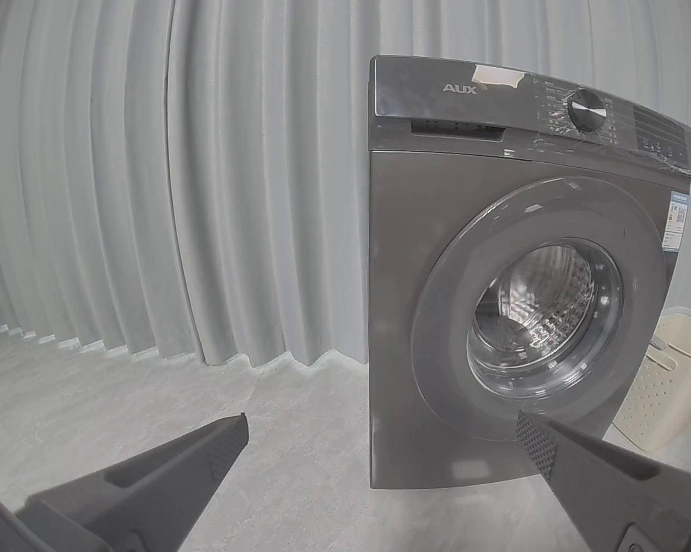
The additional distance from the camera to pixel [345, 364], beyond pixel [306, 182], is 199 mm.
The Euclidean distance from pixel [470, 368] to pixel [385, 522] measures 411 mm.
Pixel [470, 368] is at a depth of 439 mm.
